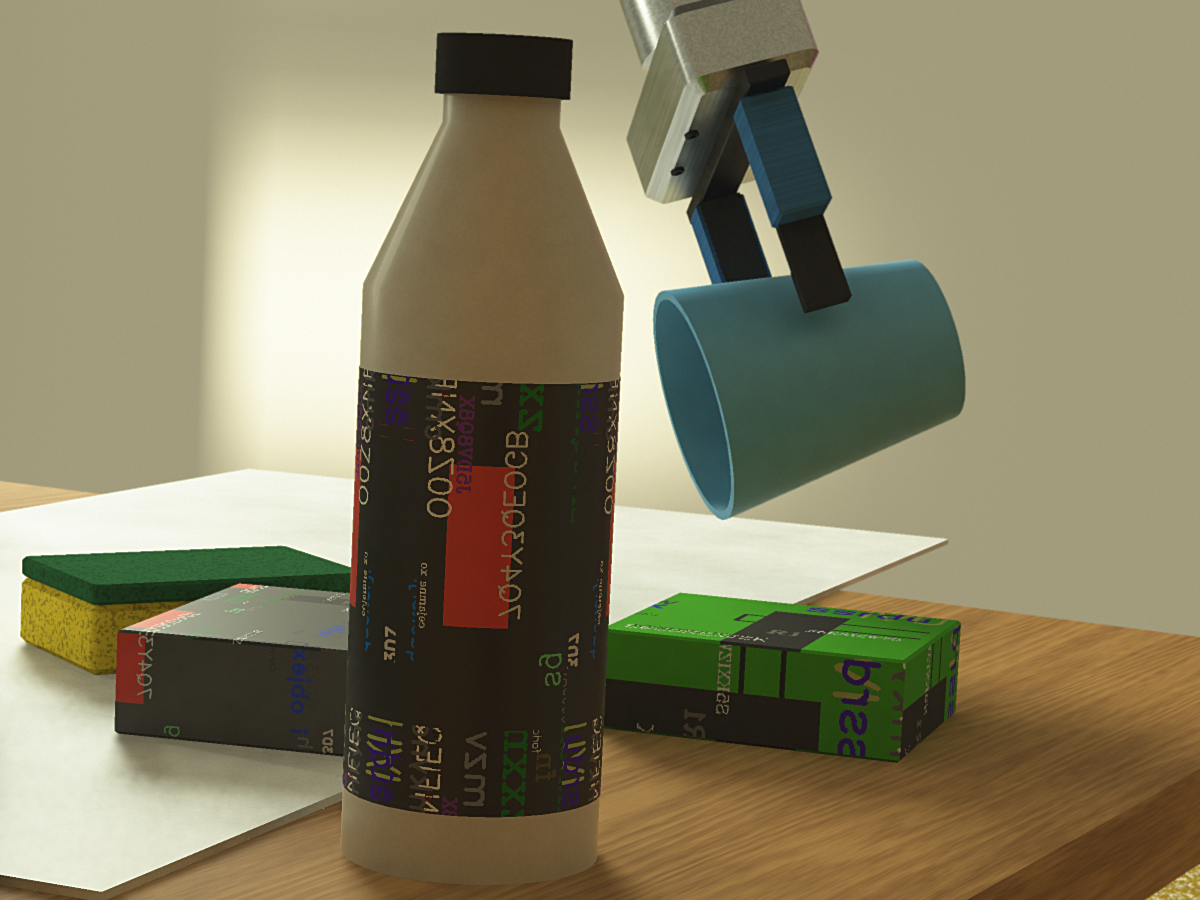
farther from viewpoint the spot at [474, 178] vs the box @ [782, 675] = The box @ [782, 675].
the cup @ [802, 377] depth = 90.6 centimetres.
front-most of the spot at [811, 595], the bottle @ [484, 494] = The bottle @ [484, 494].
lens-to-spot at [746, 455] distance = 90.4 centimetres.
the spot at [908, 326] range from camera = 92.0 centimetres.
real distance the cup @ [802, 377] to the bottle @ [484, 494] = 32.8 centimetres.
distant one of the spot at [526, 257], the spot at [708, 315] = The spot at [708, 315].
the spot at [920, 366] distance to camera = 92.0 centimetres.
